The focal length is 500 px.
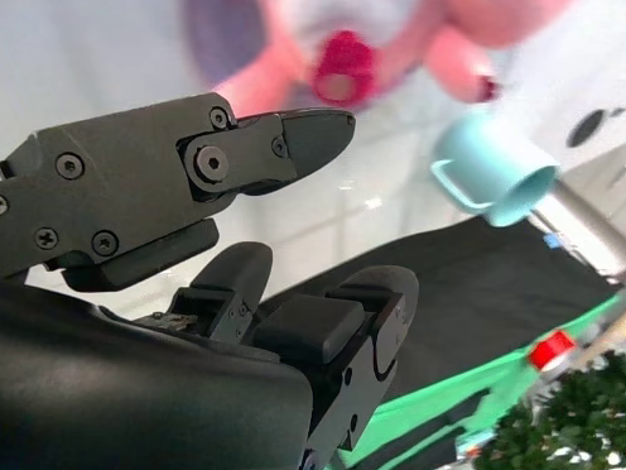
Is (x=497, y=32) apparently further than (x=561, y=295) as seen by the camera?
No

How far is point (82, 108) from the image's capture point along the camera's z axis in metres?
0.30

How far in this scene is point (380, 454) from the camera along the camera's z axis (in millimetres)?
998

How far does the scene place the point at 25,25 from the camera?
25.4 cm

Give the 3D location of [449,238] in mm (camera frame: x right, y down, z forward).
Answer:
(281, 7, 1019)

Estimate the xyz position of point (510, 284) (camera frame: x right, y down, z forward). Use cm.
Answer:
(39.4, 10.0, 97.8)

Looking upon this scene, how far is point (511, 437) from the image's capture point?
390.0cm

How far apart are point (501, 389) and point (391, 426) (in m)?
0.35

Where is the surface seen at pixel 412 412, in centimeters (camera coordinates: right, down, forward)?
(18.3, 32.8, 89.7)

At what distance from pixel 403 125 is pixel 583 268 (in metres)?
0.77

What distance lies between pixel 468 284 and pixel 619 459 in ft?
12.81

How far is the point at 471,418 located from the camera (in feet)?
3.95

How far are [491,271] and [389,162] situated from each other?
0.59 meters

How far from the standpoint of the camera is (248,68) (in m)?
0.30

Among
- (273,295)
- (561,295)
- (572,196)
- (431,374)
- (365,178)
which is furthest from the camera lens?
(572,196)

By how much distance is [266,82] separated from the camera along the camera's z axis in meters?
0.29

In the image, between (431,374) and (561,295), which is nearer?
(431,374)

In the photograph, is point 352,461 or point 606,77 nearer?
point 606,77

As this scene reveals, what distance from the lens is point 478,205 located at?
0.44 metres

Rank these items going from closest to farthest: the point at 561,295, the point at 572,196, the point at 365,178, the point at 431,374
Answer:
the point at 365,178
the point at 431,374
the point at 561,295
the point at 572,196

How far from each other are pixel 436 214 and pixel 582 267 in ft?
1.95

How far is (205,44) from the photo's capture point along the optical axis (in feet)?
1.02

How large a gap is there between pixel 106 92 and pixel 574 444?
4.45 metres
